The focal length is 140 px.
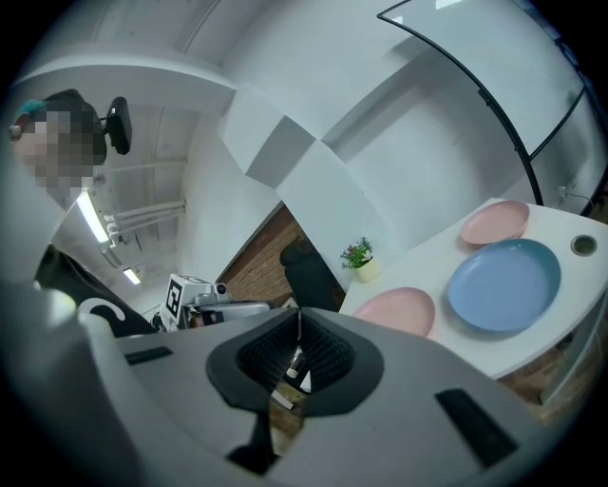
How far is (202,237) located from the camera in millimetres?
1863

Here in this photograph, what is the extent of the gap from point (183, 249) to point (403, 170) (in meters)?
3.817

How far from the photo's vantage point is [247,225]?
1.251 m

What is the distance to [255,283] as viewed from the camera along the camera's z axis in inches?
68.22

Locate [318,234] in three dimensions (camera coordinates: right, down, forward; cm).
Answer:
(8.8, -3.1, 84.0)

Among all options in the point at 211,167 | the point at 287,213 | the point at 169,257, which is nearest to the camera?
the point at 287,213

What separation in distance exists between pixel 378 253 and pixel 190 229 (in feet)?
8.905

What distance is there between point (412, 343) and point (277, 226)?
124.0 cm

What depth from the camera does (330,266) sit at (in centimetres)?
86.4

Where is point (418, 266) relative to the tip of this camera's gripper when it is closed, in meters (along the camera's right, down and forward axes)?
(0.432, 0.047, 0.340)

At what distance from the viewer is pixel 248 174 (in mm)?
789

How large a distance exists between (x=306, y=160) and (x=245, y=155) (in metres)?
0.356

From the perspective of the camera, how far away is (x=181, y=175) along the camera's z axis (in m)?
1.807

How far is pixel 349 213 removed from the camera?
2.311 ft

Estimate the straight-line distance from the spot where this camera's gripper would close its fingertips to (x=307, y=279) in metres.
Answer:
0.924

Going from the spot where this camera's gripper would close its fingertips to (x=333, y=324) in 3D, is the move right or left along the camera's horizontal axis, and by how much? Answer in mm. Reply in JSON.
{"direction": "right", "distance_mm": 24}

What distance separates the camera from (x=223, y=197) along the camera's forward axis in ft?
4.361

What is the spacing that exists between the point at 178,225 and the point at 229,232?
216.1 centimetres

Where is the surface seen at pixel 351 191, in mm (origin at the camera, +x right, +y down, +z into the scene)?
(232, -236, 668)

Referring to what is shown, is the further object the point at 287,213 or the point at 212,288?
the point at 287,213

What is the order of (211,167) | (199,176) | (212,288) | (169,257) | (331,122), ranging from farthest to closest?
(169,257) > (199,176) > (211,167) > (331,122) > (212,288)

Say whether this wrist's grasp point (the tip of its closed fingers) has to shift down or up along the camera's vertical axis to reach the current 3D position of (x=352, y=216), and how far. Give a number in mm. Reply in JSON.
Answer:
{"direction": "up", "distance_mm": 171}

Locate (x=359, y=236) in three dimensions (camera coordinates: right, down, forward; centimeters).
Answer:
(28.6, -1.7, 70.8)

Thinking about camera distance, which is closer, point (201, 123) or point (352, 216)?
point (352, 216)

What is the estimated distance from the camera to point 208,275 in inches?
86.31

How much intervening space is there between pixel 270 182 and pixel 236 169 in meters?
0.533

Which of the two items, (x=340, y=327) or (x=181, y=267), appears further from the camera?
(x=181, y=267)
